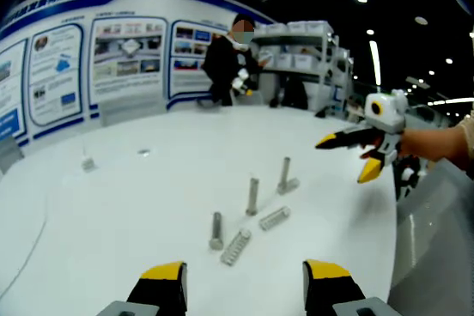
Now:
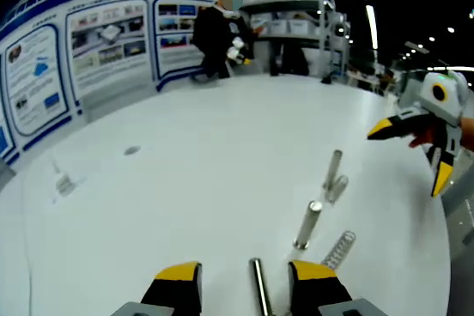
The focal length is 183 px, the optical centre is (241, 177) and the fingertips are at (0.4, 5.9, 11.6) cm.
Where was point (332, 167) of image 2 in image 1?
[283, 170]
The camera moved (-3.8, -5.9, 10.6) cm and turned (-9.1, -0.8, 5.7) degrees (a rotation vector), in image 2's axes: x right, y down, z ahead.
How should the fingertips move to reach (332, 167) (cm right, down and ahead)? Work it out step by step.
Match in image 1: (283, 170)
Lens distortion: too large to triangulate
Depth ≈ 21.0 cm
Right of the camera ≈ 11.5 cm
Down from the camera ≈ -1.3 cm
Offset = (right, down, depth) - fingertips = (11.5, -1.3, 21.0) - (0.4, 5.9, 11.6) = (11.1, -7.2, 9.4) cm
Between the fingers? no
